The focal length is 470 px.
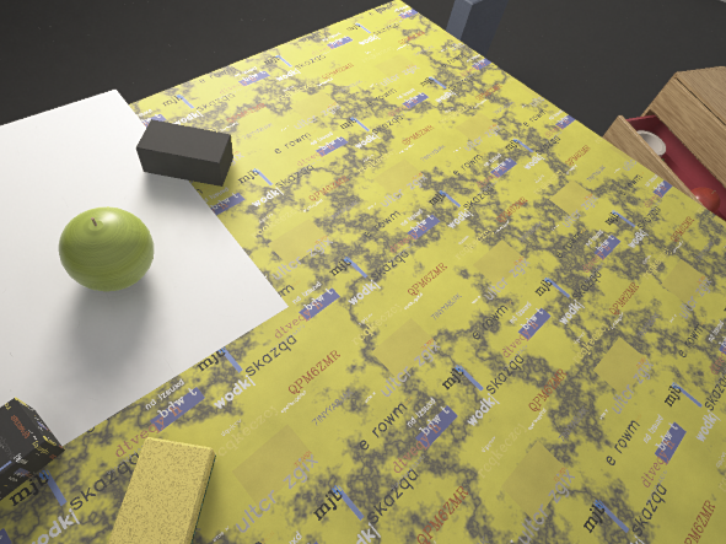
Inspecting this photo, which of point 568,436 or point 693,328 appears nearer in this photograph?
point 568,436

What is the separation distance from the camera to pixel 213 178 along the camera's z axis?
554 mm

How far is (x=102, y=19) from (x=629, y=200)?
6.842 feet

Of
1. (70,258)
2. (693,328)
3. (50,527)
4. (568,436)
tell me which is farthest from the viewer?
(693,328)

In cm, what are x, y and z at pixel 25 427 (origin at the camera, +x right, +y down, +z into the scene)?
(-26.1, 12.0, 36.2)

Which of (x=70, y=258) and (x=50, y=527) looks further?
(x=70, y=258)

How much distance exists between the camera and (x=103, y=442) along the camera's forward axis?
40.0cm

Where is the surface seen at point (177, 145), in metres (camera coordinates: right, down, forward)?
(-0.212, -0.145, 0.536)

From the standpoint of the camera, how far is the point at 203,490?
37.7 cm

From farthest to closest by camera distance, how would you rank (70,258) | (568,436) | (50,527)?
(568,436), (70,258), (50,527)

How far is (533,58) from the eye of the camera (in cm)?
219.6

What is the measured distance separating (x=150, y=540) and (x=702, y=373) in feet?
1.85

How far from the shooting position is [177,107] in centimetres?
62.5

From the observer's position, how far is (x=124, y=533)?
0.35 metres

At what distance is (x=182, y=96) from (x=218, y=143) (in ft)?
0.49

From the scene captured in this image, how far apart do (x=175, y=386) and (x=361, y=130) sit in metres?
0.41

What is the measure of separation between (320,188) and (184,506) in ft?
1.22

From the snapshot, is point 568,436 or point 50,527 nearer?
point 50,527

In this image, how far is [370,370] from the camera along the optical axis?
0.47 m

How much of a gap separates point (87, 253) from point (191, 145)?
18.5cm

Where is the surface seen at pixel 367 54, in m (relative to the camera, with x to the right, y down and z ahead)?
(0.007, -0.347, 0.752)

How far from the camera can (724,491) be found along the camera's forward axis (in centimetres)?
46.3

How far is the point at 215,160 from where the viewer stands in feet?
1.75
